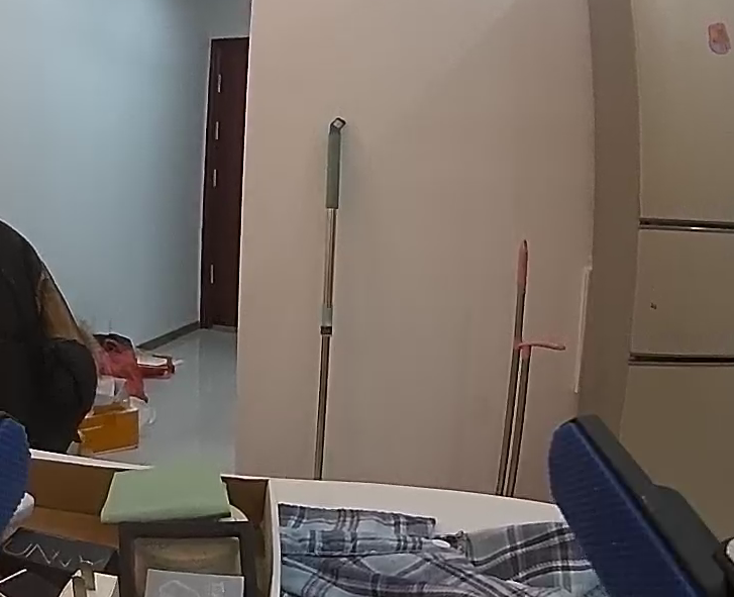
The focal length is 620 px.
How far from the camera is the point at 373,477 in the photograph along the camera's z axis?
1.67 meters

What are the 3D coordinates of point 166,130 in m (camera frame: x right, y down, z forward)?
(-1.281, -1.071, 3.736)

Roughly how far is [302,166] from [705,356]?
110.3 cm

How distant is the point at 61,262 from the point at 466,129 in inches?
83.51

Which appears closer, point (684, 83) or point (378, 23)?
point (684, 83)

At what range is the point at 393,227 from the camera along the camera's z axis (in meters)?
1.61

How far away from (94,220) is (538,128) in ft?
7.90

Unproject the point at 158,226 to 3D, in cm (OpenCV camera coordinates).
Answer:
(-131.4, -44.4, 374.6)

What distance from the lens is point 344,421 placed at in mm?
1666

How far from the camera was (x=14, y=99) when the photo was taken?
225.6 cm

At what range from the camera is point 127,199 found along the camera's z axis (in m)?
3.34

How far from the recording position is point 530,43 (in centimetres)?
149.9

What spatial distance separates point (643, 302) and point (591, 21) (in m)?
0.80

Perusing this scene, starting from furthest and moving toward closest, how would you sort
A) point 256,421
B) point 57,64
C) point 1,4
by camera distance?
point 57,64 → point 1,4 → point 256,421

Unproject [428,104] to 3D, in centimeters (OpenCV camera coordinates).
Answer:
(16.8, -50.0, 156.2)

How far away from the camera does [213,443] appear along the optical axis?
2416 mm

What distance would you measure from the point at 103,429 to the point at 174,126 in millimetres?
2381

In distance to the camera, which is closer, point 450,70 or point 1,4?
point 450,70

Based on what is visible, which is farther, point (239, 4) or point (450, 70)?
point (239, 4)

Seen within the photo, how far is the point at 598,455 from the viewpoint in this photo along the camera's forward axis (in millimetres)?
96

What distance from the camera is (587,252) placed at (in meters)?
1.54

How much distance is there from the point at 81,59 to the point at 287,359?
6.859 feet

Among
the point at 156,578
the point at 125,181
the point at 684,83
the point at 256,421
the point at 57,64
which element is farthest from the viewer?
the point at 125,181
